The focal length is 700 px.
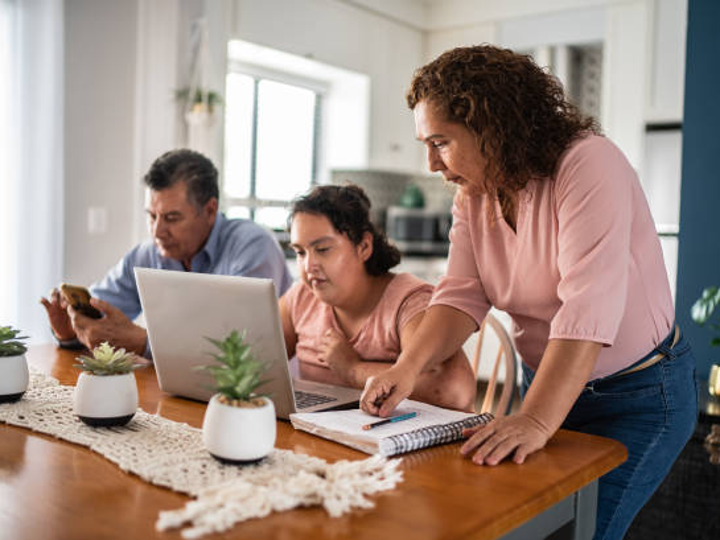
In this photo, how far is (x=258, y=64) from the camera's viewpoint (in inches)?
175

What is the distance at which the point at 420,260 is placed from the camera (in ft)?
16.4

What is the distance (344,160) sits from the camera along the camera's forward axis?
16.2 ft

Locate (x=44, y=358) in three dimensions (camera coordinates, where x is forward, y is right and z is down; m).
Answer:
(1.77, -0.80, 0.22)

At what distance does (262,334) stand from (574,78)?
4317mm

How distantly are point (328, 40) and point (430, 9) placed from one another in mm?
1175

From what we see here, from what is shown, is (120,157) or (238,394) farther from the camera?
(120,157)

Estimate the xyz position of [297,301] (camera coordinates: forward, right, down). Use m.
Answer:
(1.87, -0.17, 0.08)

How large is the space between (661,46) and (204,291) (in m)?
3.82

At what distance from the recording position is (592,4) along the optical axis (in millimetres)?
4420

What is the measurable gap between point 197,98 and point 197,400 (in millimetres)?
2428

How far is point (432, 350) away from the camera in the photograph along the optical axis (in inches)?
53.6

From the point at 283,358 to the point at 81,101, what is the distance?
2660 millimetres

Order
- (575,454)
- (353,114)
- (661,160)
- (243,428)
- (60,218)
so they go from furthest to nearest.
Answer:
(353,114)
(661,160)
(60,218)
(575,454)
(243,428)

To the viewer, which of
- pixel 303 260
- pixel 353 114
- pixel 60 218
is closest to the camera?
pixel 303 260

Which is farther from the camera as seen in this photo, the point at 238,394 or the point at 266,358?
the point at 266,358

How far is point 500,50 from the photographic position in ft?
4.16

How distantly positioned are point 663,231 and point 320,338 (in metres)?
3.01

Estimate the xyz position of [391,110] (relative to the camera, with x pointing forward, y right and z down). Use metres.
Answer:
(5.05, 0.23, -1.15)

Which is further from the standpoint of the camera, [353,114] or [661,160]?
[353,114]

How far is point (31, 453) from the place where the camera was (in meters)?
1.02

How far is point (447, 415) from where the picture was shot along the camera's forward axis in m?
1.22

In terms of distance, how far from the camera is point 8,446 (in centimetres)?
105
